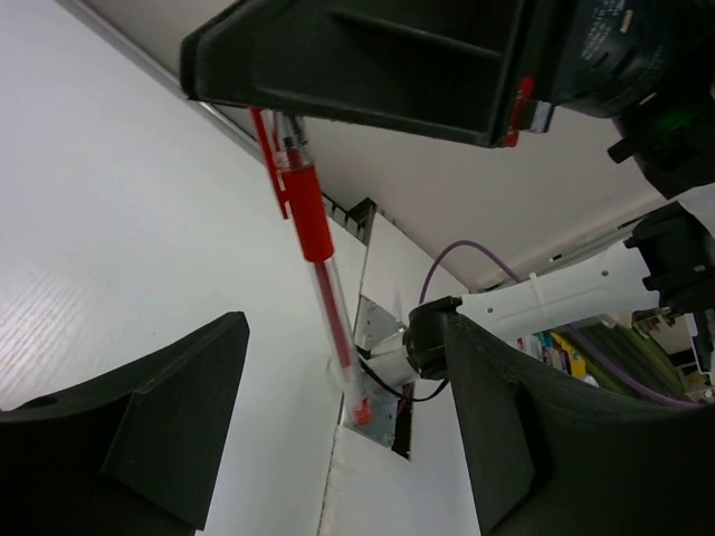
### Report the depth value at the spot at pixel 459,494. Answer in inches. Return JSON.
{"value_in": 24.6}

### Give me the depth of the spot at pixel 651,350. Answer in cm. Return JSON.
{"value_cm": 442.2}

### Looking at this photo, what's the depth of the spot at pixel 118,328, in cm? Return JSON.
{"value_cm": 40.2}

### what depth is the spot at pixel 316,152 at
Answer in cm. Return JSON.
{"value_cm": 74.0}

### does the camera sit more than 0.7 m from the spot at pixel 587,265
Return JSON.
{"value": false}

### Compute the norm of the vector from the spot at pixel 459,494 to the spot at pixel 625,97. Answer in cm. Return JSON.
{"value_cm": 59.3}

